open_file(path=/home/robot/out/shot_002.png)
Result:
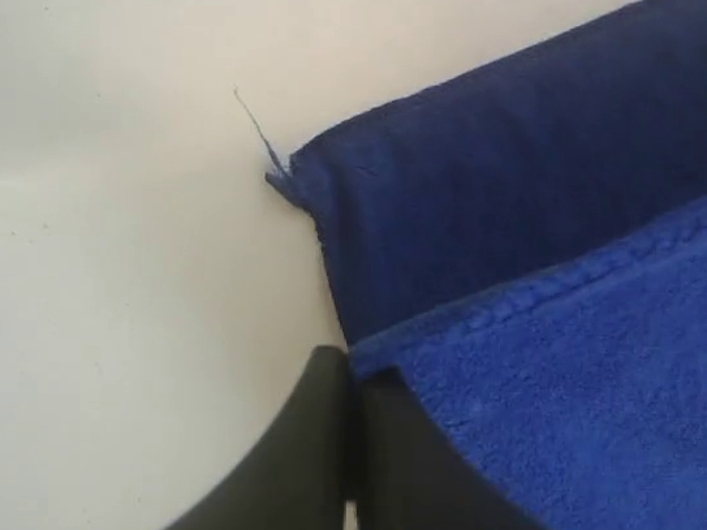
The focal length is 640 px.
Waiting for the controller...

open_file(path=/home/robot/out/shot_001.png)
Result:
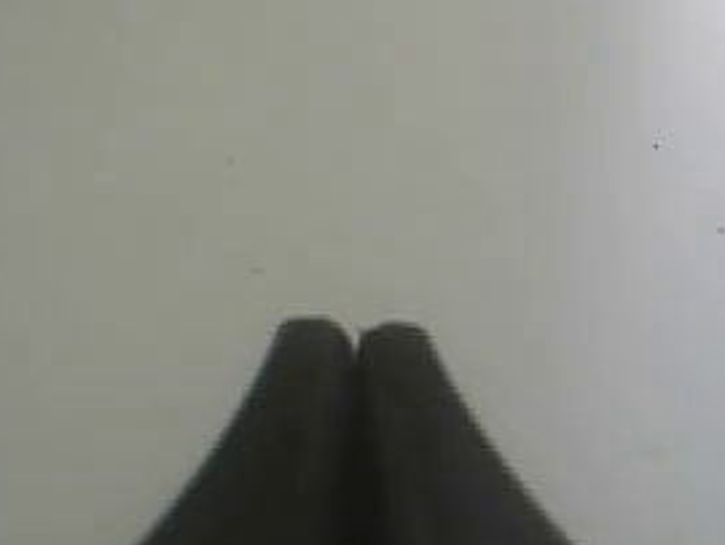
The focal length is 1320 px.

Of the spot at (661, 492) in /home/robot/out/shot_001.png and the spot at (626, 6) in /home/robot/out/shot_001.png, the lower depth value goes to the spot at (661, 492) in /home/robot/out/shot_001.png.
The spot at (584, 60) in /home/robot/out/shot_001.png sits 44 centimeters from the camera.
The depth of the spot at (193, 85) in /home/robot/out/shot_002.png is 28 centimeters.
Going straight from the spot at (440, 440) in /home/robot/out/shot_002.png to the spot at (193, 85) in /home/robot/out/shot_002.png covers 24 centimeters.
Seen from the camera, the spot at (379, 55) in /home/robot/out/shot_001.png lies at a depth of 44 centimeters.
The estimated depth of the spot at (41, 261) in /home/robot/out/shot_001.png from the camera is 36 centimeters.
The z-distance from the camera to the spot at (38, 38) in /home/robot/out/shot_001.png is 44 centimeters.
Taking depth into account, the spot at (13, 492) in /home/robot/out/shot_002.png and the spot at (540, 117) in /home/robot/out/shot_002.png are 27 centimeters apart.
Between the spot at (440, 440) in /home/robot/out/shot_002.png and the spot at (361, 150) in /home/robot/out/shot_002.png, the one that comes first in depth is the spot at (440, 440) in /home/robot/out/shot_002.png.
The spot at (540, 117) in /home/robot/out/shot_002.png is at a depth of 28 centimeters.
